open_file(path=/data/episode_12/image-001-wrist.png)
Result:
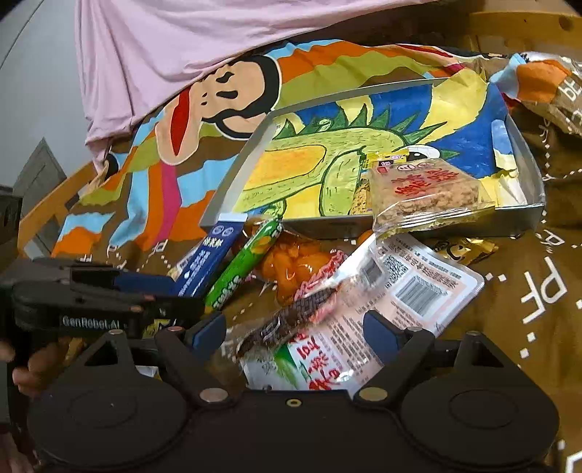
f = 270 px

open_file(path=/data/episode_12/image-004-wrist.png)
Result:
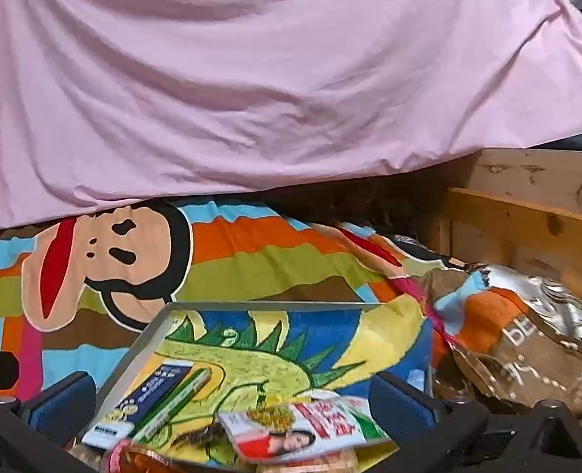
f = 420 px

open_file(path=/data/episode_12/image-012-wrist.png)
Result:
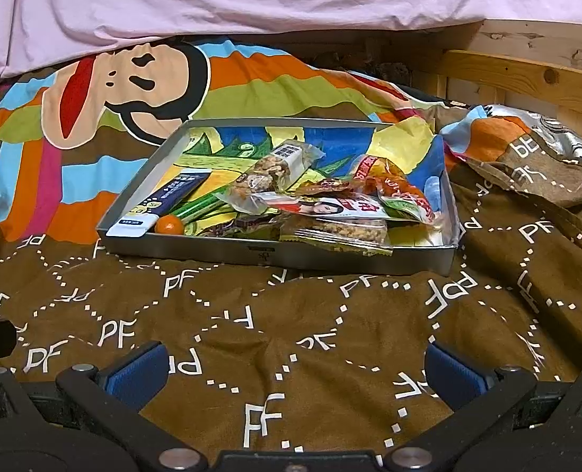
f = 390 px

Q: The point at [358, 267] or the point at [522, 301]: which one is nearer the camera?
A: The point at [522, 301].
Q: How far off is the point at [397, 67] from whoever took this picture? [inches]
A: 33.3 inches.
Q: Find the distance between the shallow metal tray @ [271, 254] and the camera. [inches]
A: 13.6 inches.
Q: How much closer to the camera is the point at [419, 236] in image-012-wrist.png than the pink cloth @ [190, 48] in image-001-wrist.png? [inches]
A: 6.8 inches.
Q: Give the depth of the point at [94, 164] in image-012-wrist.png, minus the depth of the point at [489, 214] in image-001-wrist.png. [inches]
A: 13.1 inches.
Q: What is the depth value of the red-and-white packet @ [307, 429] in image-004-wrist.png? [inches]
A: 12.8 inches.
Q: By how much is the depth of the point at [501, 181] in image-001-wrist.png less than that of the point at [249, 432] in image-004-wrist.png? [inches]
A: 4.9 inches.
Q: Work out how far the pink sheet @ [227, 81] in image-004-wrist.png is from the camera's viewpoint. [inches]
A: 28.0 inches.
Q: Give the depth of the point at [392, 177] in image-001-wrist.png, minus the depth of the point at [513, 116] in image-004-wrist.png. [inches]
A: -17.0 inches.
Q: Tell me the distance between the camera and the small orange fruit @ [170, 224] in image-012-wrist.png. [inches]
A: 14.9 inches.
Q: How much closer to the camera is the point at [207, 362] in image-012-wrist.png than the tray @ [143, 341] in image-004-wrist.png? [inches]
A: 10.9 inches.
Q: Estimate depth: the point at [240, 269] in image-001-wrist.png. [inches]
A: 8.9 inches.
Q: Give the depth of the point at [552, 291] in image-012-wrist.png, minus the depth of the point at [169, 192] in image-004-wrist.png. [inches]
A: -19.8 inches.
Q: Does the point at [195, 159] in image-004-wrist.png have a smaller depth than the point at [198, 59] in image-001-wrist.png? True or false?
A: False.
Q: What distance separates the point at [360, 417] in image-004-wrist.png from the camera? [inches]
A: 13.7 inches.
